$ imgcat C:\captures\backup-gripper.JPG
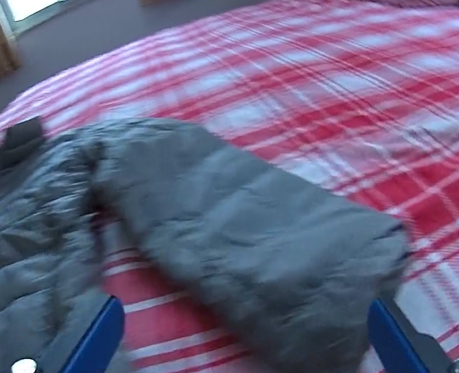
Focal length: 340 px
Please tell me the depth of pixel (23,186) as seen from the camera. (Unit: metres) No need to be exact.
0.42 metres
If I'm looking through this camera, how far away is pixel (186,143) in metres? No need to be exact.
0.36 metres
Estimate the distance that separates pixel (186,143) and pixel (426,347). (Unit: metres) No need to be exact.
0.32 metres
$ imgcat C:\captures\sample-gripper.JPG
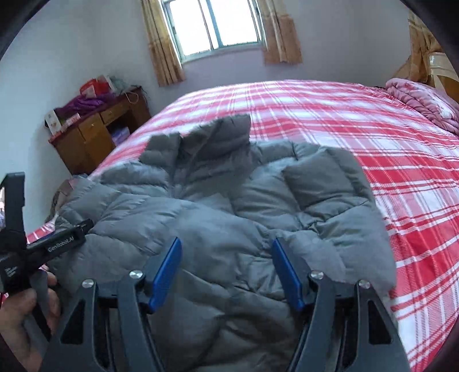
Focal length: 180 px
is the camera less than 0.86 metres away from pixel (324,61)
nope
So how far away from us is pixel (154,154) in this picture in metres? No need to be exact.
0.31 metres
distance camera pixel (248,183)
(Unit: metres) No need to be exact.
0.21 metres
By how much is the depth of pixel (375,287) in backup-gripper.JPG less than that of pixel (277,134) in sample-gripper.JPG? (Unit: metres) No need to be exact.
0.18 metres
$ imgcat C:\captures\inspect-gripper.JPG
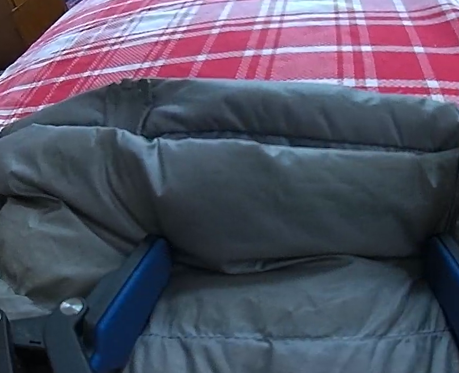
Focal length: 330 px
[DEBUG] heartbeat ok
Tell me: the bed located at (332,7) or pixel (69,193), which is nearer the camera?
pixel (69,193)
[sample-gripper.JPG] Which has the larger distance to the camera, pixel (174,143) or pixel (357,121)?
pixel (357,121)
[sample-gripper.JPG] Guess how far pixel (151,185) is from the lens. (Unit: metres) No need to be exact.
0.26 metres
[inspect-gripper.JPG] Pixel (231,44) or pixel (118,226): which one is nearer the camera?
pixel (118,226)
